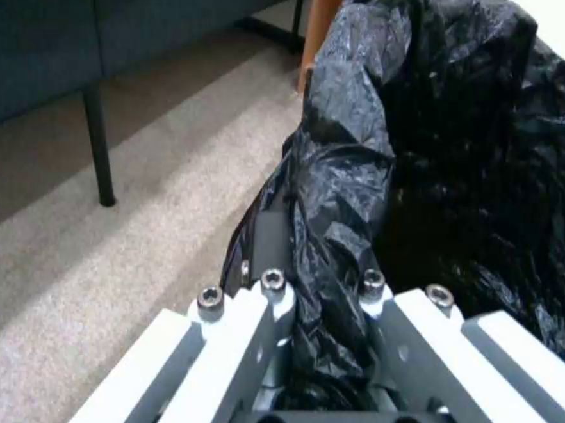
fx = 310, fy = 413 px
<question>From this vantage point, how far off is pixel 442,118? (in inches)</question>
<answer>7.0 in</answer>
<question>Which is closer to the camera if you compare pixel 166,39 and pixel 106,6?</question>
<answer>pixel 106,6</answer>
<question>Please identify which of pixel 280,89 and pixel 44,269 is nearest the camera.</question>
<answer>pixel 44,269</answer>
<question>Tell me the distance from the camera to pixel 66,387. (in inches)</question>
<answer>14.8 in</answer>
